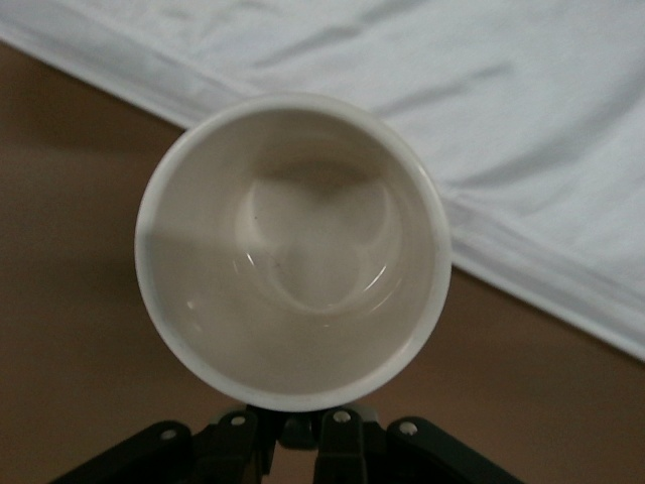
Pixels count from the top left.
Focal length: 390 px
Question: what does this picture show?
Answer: it's a top-down view of an empty off-white cup by a black gripper, with a brown surface and a white cloth around it.

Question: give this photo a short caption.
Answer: empty white cup by a robot gripper

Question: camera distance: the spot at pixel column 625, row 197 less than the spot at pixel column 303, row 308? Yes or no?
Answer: No

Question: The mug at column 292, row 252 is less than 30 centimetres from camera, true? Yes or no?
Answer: Yes

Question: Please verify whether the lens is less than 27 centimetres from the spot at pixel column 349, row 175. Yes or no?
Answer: Yes

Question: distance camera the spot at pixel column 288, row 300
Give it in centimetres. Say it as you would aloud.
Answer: Twenty centimetres

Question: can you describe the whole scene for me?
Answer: a round, off-white cup is seen from straight above, and it looks empty with a shiny inside. it's in front of a black gripper at the bottom edge, over a plain brown surface. a wrinkled white cloth covers the upper right.

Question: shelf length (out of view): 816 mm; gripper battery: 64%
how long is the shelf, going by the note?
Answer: 816 mm

